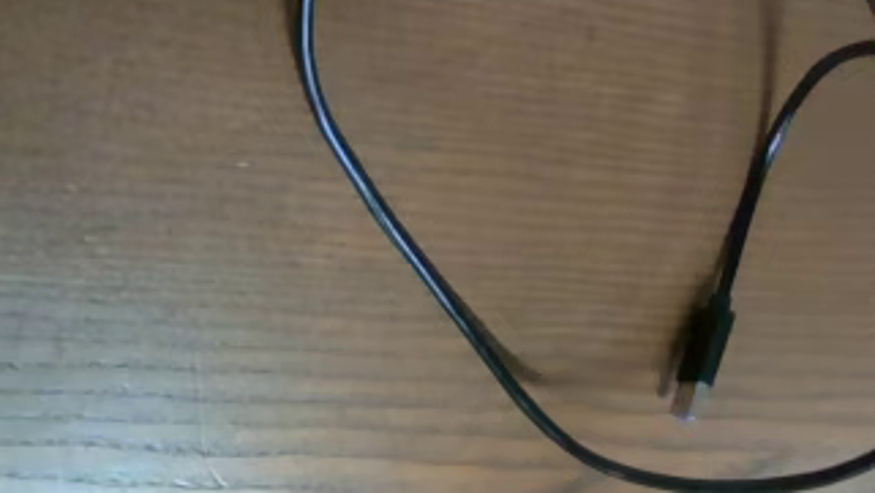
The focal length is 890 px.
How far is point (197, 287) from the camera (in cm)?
24.5
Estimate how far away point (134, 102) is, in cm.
22.9
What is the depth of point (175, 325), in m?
0.245
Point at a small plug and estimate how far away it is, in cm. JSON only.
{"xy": [712, 320], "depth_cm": 30.7}
